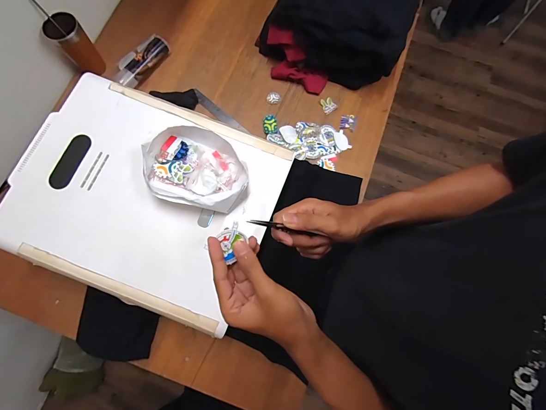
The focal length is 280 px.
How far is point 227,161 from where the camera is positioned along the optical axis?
583mm

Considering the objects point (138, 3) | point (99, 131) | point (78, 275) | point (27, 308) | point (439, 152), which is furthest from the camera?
point (439, 152)

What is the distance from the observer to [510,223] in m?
0.265

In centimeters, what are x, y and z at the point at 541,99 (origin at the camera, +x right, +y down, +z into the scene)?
(170.0, -66.8, 178.1)

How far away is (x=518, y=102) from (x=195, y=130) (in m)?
2.132

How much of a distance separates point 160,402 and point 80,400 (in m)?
0.386

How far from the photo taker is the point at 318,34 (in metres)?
0.705

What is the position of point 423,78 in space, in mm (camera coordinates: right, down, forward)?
(939, -789, 1758)

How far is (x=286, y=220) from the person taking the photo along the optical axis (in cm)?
34.0

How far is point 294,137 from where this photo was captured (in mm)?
784

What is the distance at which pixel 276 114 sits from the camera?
0.794 metres

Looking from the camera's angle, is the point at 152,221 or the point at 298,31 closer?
the point at 152,221

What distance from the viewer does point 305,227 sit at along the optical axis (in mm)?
344

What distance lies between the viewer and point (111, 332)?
2.078 feet

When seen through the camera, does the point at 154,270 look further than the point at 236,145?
No

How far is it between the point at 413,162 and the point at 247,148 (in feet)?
4.426

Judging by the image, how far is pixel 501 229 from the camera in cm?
27.0

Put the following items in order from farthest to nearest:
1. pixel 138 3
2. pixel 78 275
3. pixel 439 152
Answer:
pixel 439 152
pixel 138 3
pixel 78 275

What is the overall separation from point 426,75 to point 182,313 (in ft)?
6.447

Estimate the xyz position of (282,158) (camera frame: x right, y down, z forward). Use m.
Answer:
(0.020, -0.099, 0.599)

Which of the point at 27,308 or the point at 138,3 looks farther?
the point at 138,3

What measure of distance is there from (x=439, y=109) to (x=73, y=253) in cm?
196.5

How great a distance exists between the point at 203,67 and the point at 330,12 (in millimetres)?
379
